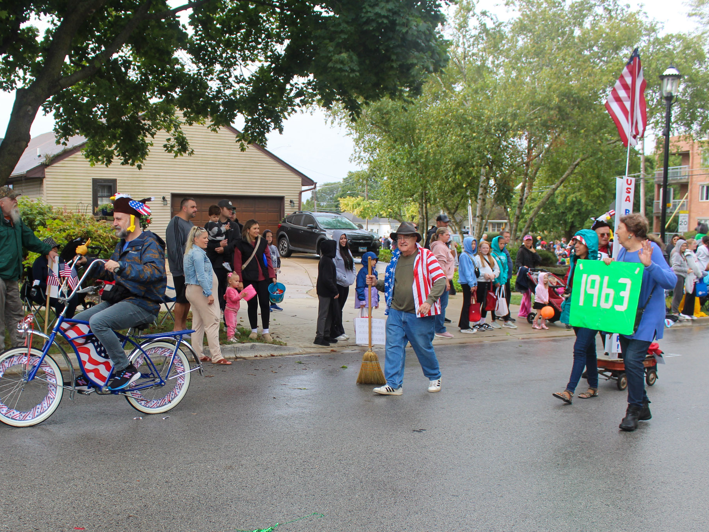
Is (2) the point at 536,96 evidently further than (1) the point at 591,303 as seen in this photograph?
Yes

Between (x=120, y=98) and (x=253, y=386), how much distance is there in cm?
740

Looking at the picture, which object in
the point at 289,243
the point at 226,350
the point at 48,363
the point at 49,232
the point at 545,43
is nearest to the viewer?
the point at 48,363

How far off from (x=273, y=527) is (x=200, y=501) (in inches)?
23.9

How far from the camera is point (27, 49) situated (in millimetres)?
10408

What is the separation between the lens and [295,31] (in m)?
10.8

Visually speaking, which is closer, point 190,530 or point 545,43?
point 190,530

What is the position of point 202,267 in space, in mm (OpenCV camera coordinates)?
(-1834, 14, 7533)

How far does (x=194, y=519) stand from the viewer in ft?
11.9

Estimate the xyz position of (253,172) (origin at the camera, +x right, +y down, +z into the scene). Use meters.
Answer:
(-4.38, -4.05, 27.08)

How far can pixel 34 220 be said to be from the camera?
11254 millimetres

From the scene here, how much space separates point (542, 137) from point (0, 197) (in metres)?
24.8

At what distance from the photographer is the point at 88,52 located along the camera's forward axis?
11592 mm

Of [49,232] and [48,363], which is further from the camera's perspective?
[49,232]

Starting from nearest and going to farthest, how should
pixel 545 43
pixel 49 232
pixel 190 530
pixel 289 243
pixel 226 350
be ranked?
pixel 190 530, pixel 226 350, pixel 49 232, pixel 289 243, pixel 545 43

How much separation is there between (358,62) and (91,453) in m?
7.25

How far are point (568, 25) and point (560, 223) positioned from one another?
135ft

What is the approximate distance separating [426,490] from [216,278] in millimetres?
4772

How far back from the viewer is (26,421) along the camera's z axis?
5.30m

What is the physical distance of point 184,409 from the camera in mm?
6056

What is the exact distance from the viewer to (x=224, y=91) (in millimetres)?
12090

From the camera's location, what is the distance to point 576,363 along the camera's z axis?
6.47 meters

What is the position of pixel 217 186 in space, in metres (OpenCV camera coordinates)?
(-5.83, -3.36, 26.54)
